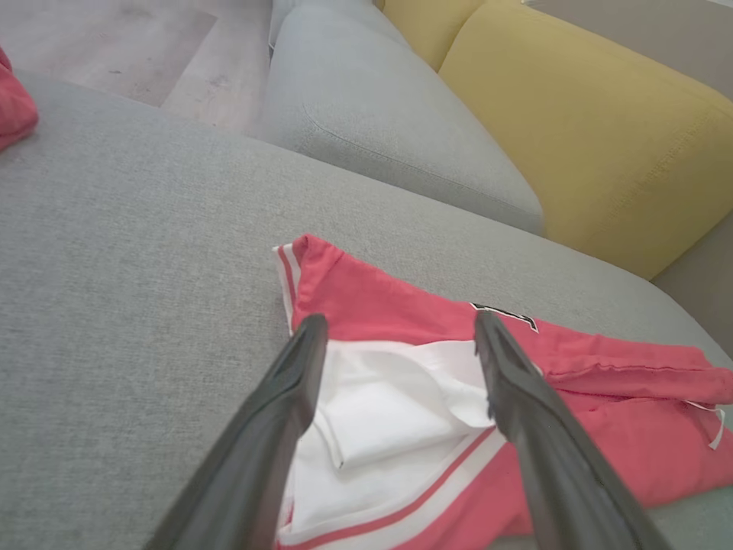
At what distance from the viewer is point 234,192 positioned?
0.29 m

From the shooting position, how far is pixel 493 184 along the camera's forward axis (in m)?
0.70

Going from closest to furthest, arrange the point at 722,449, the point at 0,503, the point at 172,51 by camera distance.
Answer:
the point at 0,503
the point at 722,449
the point at 172,51

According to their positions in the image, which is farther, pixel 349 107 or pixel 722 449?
pixel 349 107

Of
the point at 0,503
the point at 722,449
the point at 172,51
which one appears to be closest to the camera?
the point at 0,503

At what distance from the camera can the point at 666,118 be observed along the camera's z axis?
0.64 m

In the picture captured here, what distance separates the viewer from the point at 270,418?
0.07m

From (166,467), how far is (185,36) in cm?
189.4

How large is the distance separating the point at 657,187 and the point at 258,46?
6.197 feet

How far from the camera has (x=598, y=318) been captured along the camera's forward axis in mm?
378

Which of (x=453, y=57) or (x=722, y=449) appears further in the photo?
(x=453, y=57)

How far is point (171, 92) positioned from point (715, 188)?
1.43 meters

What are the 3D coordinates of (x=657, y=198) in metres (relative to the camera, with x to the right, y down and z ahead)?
(0.565, -0.151, 0.675)

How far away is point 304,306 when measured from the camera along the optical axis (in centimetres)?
19.1

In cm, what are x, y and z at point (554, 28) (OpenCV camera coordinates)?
(52.2, -68.7, 100.4)

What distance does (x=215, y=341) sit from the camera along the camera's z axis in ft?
0.63

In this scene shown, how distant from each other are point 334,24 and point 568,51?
64.5 centimetres

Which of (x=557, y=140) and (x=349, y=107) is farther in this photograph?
(x=557, y=140)

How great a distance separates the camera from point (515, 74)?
106.2 cm

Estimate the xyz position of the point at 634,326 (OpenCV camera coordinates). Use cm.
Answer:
(31.2, 6.0, 40.4)

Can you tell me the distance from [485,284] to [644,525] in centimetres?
29.0

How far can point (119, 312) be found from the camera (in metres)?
0.18

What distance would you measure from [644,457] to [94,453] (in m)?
0.31
